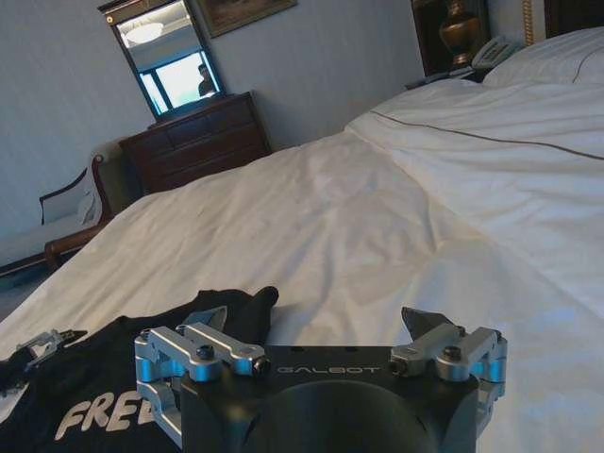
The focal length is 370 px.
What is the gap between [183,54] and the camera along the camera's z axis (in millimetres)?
3213

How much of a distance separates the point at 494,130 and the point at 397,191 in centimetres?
22.6

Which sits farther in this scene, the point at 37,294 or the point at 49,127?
the point at 49,127

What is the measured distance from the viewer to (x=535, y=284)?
43.9 centimetres

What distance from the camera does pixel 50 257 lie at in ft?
5.848

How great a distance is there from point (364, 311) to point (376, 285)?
60 mm

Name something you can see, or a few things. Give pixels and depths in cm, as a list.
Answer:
- shirt (105, 397): 51.2 cm

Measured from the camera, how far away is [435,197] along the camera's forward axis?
0.757 m

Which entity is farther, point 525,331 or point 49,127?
point 49,127

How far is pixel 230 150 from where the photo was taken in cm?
311.5

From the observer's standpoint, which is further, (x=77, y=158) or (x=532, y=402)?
(x=77, y=158)

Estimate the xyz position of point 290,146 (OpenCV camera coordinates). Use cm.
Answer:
(-7.6, -80.6, 358.0)

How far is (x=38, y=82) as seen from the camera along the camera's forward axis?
325.2 cm

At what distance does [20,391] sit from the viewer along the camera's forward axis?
606 millimetres

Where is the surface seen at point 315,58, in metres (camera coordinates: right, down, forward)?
(0.159, -1.544, 3.321)

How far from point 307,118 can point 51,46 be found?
229.7cm

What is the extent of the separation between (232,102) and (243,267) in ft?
8.275

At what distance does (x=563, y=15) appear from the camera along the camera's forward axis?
1603 mm
